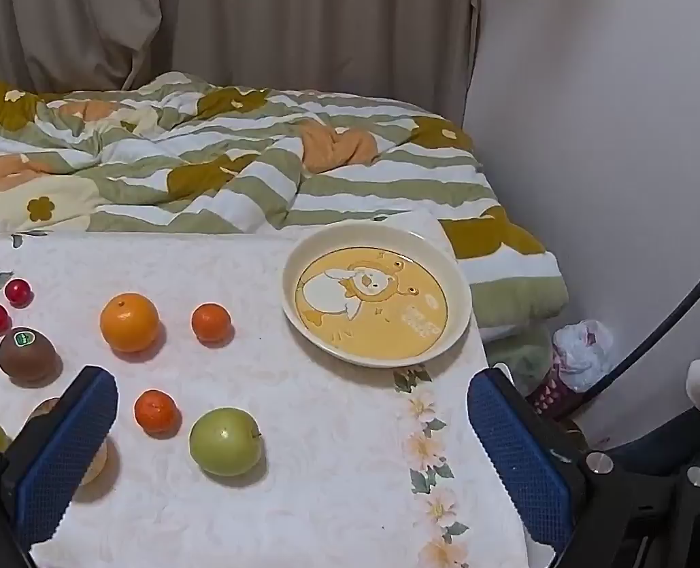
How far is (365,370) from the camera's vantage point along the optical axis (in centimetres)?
38.9

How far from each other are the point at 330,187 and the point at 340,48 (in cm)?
75.3

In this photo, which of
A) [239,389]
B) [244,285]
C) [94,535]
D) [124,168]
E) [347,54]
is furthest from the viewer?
[347,54]

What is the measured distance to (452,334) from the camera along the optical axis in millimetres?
388

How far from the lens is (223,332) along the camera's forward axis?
37.5cm

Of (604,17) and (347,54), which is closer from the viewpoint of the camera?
(604,17)

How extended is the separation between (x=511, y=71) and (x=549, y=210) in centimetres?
44.2

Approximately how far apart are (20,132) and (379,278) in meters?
1.078

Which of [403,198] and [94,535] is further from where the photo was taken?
[403,198]

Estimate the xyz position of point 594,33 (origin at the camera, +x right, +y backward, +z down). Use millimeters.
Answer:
(580, -697, -538)

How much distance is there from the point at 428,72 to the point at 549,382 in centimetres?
119.8

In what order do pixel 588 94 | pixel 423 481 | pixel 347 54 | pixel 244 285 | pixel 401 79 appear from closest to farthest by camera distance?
pixel 423 481 < pixel 244 285 < pixel 588 94 < pixel 347 54 < pixel 401 79

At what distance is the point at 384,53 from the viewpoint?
1391 mm

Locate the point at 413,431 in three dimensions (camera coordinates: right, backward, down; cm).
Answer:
(5.9, -35.0, 12.9)

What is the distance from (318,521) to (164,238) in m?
0.371

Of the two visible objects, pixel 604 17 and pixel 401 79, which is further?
pixel 401 79

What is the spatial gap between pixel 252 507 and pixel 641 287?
30.75 inches

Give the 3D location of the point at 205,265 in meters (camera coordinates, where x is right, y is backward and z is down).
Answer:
(-0.164, -0.456, -0.020)

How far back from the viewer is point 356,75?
4.732 ft

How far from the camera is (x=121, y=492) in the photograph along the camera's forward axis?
266mm

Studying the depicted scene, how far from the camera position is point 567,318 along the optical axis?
36.49 inches

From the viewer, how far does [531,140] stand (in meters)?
1.035

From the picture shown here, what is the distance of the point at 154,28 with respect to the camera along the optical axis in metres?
1.060
